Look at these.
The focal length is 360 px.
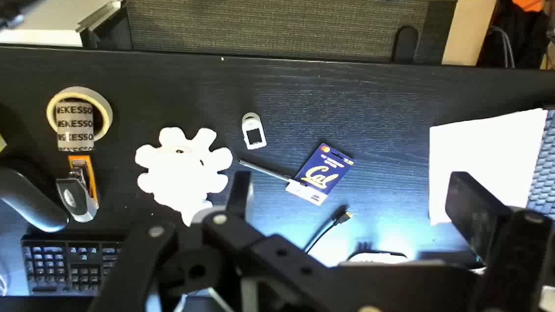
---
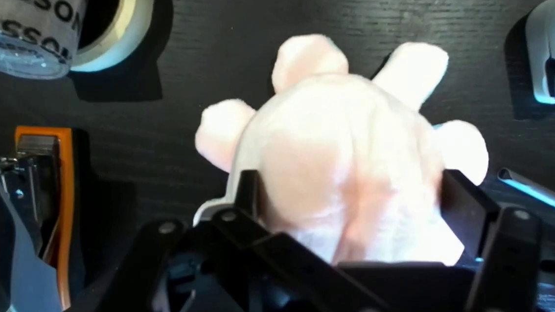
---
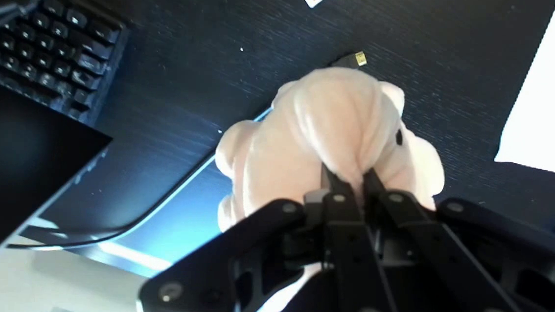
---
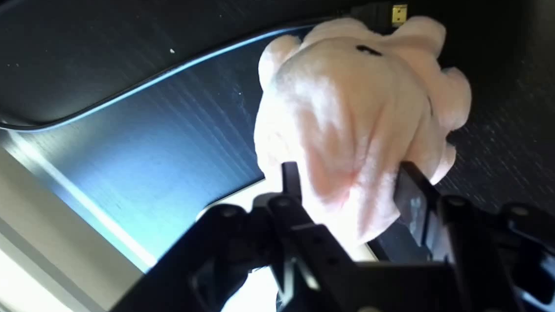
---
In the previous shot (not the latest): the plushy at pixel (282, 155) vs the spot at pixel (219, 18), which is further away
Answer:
spot at pixel (219, 18)
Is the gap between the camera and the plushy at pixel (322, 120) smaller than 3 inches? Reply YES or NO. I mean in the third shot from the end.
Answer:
NO
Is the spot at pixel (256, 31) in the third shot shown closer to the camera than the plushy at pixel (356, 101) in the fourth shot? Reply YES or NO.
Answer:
NO
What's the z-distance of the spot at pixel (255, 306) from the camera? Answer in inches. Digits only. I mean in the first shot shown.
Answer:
4
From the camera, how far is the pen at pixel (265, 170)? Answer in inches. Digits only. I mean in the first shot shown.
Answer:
29
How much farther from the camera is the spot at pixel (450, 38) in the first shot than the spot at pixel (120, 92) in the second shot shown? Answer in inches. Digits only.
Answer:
43
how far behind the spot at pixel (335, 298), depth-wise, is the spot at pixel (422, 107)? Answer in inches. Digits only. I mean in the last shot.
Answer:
4
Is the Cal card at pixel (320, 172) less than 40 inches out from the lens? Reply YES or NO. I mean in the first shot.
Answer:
YES
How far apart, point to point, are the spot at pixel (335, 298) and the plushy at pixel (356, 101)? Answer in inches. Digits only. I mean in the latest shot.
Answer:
4
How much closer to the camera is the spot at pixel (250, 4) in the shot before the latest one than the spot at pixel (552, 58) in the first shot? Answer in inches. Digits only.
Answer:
37
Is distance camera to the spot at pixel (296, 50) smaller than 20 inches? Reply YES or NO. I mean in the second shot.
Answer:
YES
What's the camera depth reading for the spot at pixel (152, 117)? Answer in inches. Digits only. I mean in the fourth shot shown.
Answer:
14
